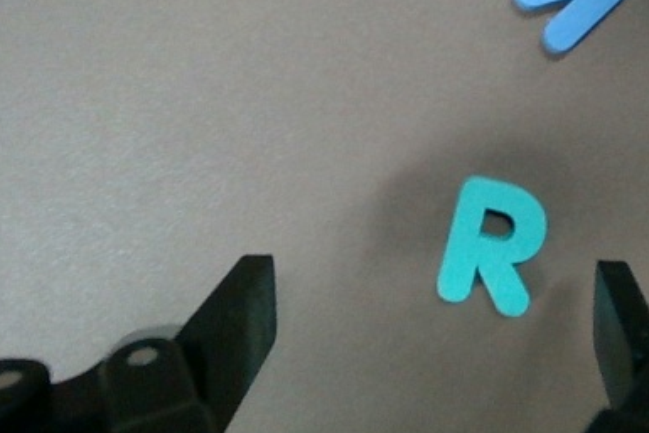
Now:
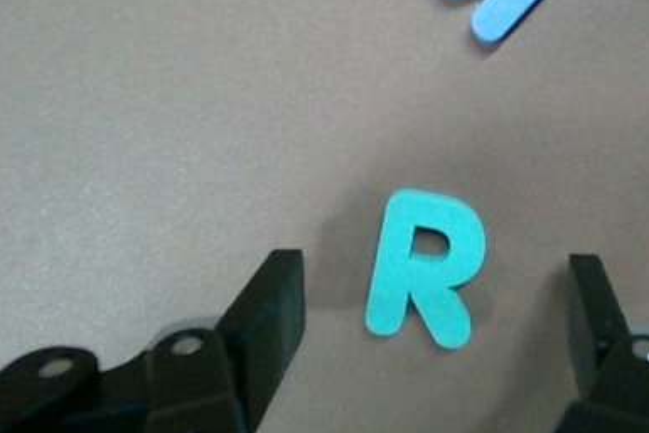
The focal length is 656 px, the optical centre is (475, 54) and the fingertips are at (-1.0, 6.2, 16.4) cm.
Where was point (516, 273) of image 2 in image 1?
[569, 256]
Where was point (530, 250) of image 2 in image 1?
[581, 236]
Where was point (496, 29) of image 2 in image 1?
[565, 41]
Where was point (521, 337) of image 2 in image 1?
[568, 313]
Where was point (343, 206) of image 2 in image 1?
[419, 187]
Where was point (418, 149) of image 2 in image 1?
[489, 141]
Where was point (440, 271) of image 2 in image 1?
[505, 249]
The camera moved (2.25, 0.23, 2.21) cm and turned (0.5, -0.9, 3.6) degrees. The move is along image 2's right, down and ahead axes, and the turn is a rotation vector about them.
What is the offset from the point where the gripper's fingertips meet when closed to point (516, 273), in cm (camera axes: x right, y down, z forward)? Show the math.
Match in image 1: (569, 256)
Lens distortion: small
Without the rotation = (569, 256) rotated by (-0.5, 0.9, -3.6) degrees = (593, 256)
Disparity in x = 593 - 516 = 77 px
Pixels from centre = 593 - 475 = 118 px
Depth = (focal length * move right - pixels from centre * move ahead) / disparity = (656 * 2.25 - 118 * 2.21) / 77 = (1476 - 260.78) / 77 = 1215.22 / 77 = 15.8 cm
Right of the camera = (x - centre x) * depth / focal length = (516 - 475) * 15.8 / 656 = 1.0 cm
Down from the camera = (y - centre y) * depth / focal length = (273 - 54) * 15.8 / 656 = 5.3 cm
From the fingertips = (right, down, depth) - fingertips = (1.0, 5.3, 15.8) - (-1.0, 6.2, 16.4) = (2.0, -0.9, -0.6) cm
If I closed now, would that point be between the fingertips? maybe
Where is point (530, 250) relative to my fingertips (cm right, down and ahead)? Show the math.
Match in image 1: (581, 236)
Lens distortion: small
Without the rotation = (581, 236) rotated by (-0.5, 0.9, -3.6) degrees = (603, 235)
Disparity in x = 603 - 530 = 73 px
Pixels from centre = 603 - 475 = 128 px
Depth = (focal length * move right - pixels from centre * move ahead) / disparity = (656 * 2.25 - 128 * 2.21) / 73 = (1476 - 282.88) / 73 = 1193.12 / 73 = 16.3 cm
Right of the camera = (x - centre x) * depth / focal length = (530 - 475) * 16.3 / 656 = 1.4 cm
Down from the camera = (y - centre y) * depth / focal length = (250 - 54) * 16.3 / 656 = 4.9 cm
From the fingertips = (right, down, depth) - fingertips = (1.4, 4.9, 16.3) - (-1.0, 6.2, 16.4) = (2.4, -1.3, -0.1) cm
If I closed now, would that point be between the fingertips? maybe
